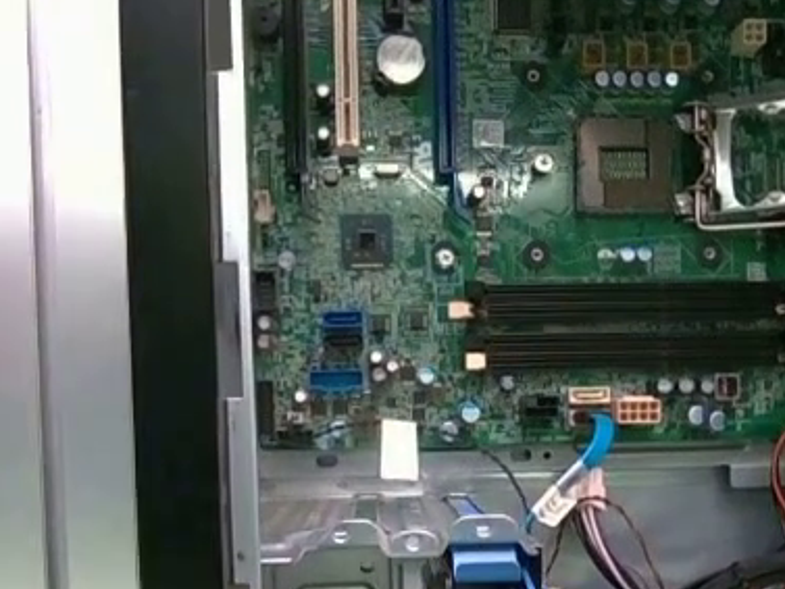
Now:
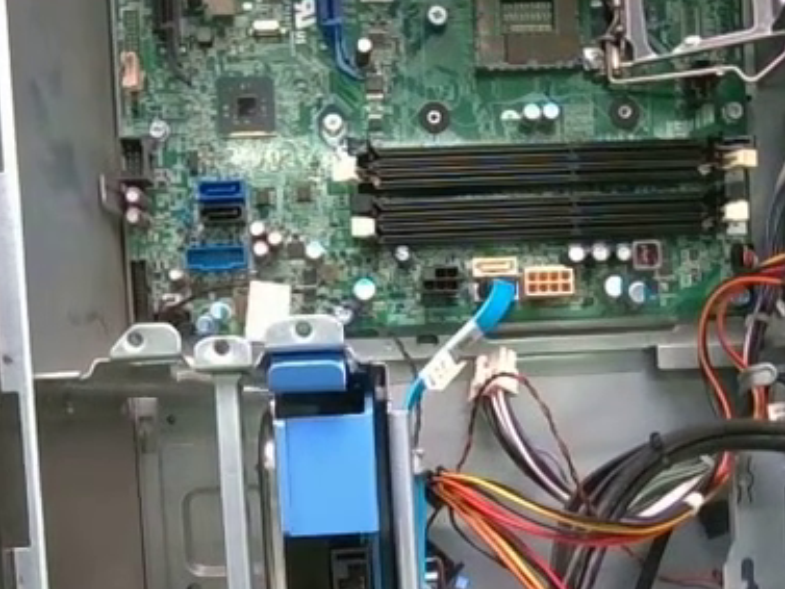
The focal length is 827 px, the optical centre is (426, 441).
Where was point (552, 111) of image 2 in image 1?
[645, 252]
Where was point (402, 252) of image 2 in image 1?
[507, 381]
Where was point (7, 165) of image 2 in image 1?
[246, 392]
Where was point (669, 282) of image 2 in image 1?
[744, 408]
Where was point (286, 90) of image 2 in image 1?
[403, 226]
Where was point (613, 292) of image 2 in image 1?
[695, 420]
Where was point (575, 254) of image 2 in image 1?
[663, 386]
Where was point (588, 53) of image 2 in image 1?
[678, 199]
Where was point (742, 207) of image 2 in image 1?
out of view
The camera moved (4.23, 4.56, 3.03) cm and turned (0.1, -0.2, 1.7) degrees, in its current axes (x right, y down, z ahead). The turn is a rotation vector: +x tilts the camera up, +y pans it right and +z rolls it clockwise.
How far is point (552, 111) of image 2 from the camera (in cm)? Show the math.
Same point in image 1: (645, 252)
Lens distortion: small
Without the rotation = (645, 252) rotated by (-0.1, 0.2, -1.7) degrees = (642, 247)
Disparity in y = 247 - 111 = 136 px
Pixels from centre = 247 - 441 = -194 px
Depth = (focal length * move down - pixels from centre * move ahead) / disparity = (827 * 4.56 - (-194) * 3.03) / 136 = (3771.12 - (-587.82)) / 136 = 4358.94 / 136 = 32.1 cm
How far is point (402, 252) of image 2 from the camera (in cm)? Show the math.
Same point in image 1: (507, 381)
Lens distortion: small
Without the rotation = (507, 381) rotated by (-0.1, 0.2, -1.7) degrees = (508, 380)
Disparity in y = 380 - 252 = 128 px
Pixels from centre = 380 - 441 = -61 px
Depth = (focal length * move down - pixels from centre * move ahead) / disparity = (827 * 4.56 - (-61) * 3.03) / 128 = (3771.12 - (-184.83)) / 128 = 3955.95 / 128 = 30.9 cm
